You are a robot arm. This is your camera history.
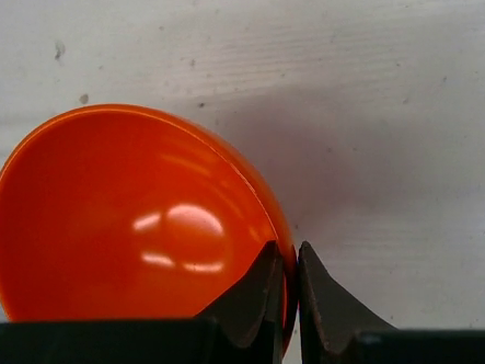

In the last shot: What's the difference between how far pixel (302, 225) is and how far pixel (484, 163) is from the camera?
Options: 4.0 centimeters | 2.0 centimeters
4.0 centimeters

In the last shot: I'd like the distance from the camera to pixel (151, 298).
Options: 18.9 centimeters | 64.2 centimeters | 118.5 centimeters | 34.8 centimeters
18.9 centimeters

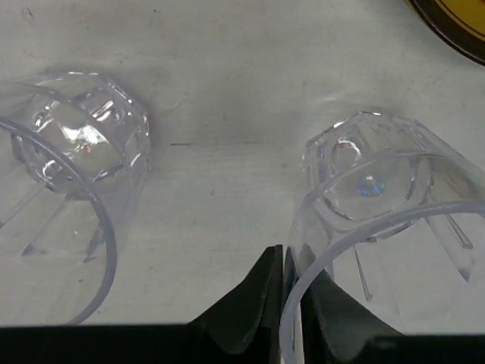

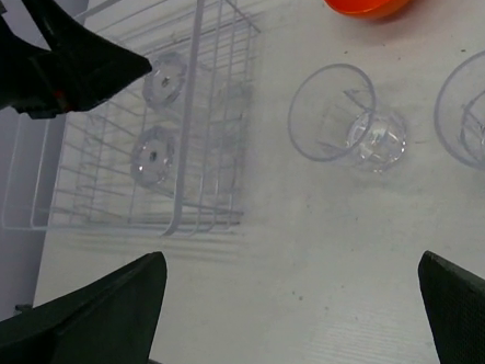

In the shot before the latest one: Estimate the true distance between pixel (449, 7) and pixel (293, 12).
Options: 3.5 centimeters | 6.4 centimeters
6.4 centimeters

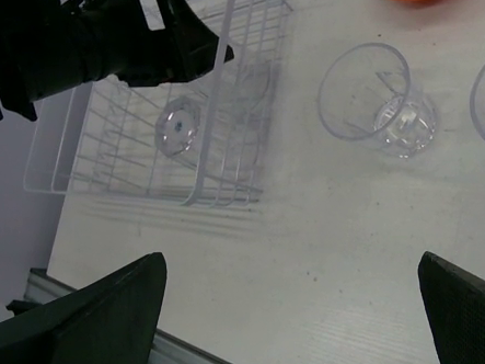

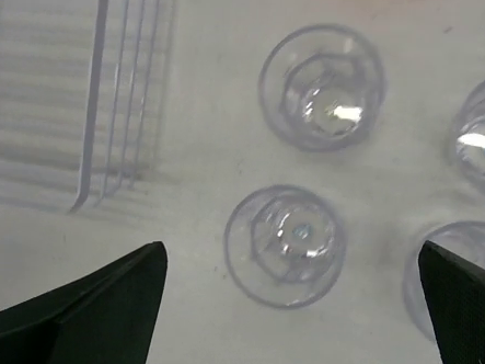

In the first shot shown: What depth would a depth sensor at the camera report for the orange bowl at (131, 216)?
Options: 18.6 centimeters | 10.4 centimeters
18.6 centimeters

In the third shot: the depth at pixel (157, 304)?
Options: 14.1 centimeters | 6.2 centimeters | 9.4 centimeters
14.1 centimeters

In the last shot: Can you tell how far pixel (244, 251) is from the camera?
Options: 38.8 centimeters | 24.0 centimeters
38.8 centimeters

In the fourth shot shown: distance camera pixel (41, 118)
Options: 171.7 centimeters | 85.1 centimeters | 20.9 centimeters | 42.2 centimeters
85.1 centimeters

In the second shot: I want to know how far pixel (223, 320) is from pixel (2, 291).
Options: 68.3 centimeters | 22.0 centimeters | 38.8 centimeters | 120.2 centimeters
22.0 centimeters

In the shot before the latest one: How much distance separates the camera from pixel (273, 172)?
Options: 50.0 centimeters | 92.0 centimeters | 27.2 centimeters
50.0 centimeters

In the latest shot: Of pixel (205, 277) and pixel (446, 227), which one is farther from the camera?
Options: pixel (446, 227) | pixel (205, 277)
pixel (205, 277)

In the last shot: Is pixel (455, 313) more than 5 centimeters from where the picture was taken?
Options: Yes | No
Yes

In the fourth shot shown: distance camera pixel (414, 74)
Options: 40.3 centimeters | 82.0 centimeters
40.3 centimeters

